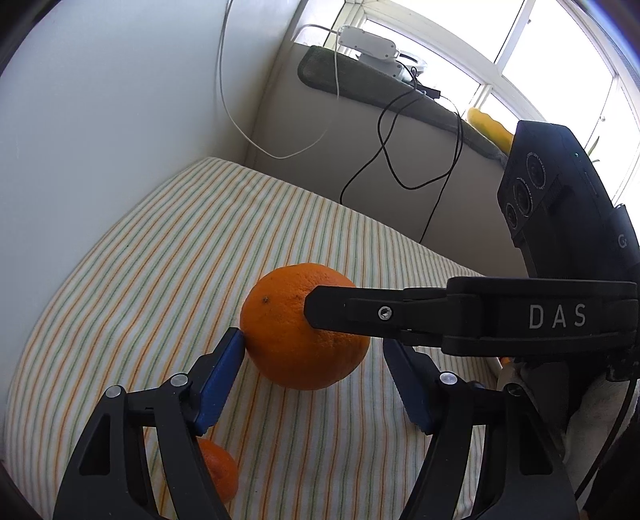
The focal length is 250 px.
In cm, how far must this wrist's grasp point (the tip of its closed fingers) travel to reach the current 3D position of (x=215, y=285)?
8.5

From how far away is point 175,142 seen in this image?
0.206 meters

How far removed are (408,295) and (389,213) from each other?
472mm

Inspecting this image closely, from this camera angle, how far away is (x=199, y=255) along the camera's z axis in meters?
0.180

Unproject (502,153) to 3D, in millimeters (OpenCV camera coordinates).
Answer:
(383, -231, 355)

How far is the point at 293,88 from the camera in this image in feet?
1.171

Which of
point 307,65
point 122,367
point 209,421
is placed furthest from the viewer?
point 307,65

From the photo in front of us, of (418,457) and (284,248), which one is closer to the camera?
(418,457)

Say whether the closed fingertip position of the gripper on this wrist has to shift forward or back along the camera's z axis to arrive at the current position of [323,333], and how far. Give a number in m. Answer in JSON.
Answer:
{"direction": "back", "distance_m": 0.026}

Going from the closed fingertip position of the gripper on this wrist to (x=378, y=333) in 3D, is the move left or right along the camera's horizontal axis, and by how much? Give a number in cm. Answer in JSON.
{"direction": "right", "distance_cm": 2.1}

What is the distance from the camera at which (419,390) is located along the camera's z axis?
68mm

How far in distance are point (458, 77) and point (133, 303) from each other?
1394 millimetres

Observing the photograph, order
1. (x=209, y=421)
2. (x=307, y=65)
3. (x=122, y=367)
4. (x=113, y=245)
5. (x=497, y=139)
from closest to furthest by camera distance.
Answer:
(x=209, y=421)
(x=122, y=367)
(x=113, y=245)
(x=307, y=65)
(x=497, y=139)

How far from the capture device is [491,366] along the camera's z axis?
7.88 inches

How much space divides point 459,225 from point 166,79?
582 millimetres

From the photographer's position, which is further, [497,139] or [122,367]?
[497,139]

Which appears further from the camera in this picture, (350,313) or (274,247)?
(274,247)

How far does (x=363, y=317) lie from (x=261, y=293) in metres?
0.057

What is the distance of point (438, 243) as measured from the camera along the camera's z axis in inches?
20.94

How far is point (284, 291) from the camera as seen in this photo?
11.6cm

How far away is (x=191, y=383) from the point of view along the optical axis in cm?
6.8

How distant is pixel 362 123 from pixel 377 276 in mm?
303

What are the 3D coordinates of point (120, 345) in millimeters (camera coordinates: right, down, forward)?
(-122, 50, 111)

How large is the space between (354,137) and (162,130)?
1.094 ft

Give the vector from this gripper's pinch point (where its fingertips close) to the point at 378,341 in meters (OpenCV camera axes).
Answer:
(0.052, 0.027, 0.060)

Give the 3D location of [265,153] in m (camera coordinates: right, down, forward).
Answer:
(-0.097, -0.222, 0.443)

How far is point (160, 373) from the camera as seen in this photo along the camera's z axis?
11.4cm
